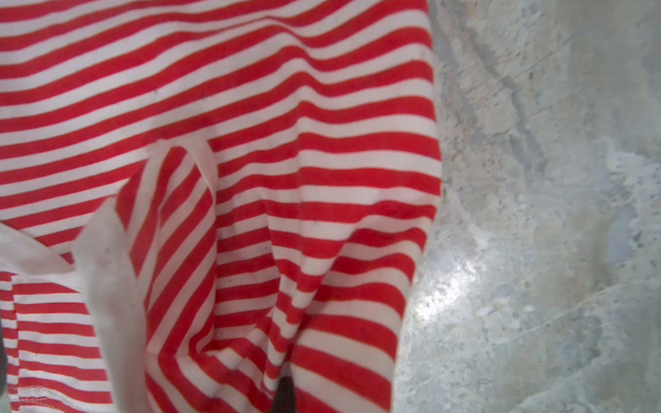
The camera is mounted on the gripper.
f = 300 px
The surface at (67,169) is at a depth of 13 centimetres.
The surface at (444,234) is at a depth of 12 centimetres.
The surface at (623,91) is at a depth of 11 centimetres.
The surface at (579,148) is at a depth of 12 centimetres.
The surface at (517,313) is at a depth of 13 centimetres.
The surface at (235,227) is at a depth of 12 centimetres.
